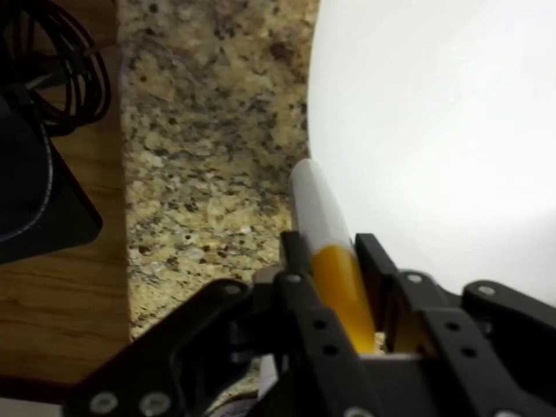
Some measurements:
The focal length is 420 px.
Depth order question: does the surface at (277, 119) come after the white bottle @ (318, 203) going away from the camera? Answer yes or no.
yes
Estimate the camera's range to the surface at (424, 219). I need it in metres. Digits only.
0.287
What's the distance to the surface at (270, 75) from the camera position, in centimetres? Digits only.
21.7
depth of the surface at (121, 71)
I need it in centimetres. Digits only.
21.7
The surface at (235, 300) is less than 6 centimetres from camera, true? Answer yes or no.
no
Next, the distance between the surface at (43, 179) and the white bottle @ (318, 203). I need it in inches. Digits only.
12.6
